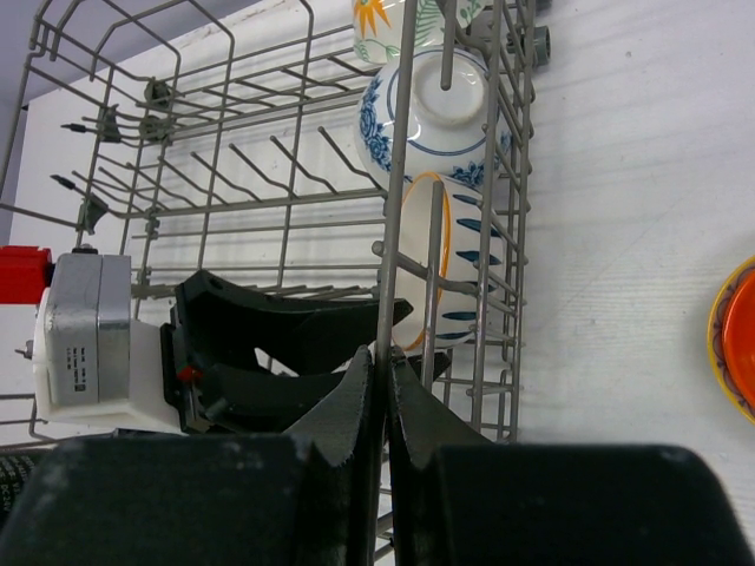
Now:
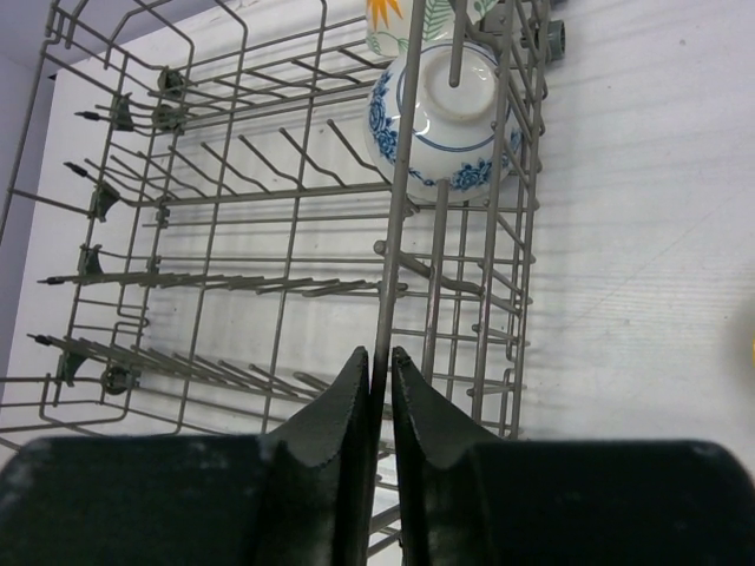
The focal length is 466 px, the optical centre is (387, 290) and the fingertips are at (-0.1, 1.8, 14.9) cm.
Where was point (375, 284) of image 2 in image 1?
[370, 289]
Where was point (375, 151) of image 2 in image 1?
[367, 157]
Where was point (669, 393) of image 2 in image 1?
[635, 388]
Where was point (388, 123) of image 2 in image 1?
[379, 128]
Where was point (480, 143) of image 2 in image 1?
[471, 146]
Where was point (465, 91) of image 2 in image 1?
[454, 96]
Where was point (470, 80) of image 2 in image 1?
[459, 85]
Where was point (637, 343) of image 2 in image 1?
[603, 342]
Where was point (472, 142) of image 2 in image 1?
[463, 145]
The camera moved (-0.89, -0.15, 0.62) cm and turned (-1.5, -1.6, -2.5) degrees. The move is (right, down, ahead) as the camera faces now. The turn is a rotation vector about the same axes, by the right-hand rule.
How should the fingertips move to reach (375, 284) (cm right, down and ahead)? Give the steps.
Same point in image 1: (370, 289)
Lens distortion: small
Without the rotation = (370, 289) rotated by (1.5, 1.6, 2.5) degrees = (383, 276)
Shift in x = 383 - 375 = 8 px, too small to triangulate
Depth: about 40.4 cm
Right of the camera = (x - centre x) * depth / focal length = (375 - 387) * 40.4 / 466 = -1.0 cm
Down from the camera = (y - centre y) * depth / focal length = (284 - 290) * 40.4 / 466 = -0.5 cm
Offset = (right, down, depth) - fingertips = (-1.0, -0.5, 40.4) - (-0.1, 1.8, 14.9) = (-0.9, -2.3, 25.5) cm
Between the fingers? no
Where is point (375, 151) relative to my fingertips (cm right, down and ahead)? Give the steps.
Same point in image 1: (367, 157)
Lens distortion: too large to triangulate
Depth: about 32.0 cm
Right of the camera = (x - centre x) * depth / focal length = (375 - 387) * 32.0 / 466 = -0.8 cm
Down from the camera = (y - centre y) * depth / focal length = (151 - 290) * 32.0 / 466 = -9.5 cm
Offset = (right, down, depth) - fingertips = (-0.8, -9.5, 32.0) - (-0.1, 1.8, 14.9) = (-0.7, -11.3, 17.1) cm
Between the fingers? no
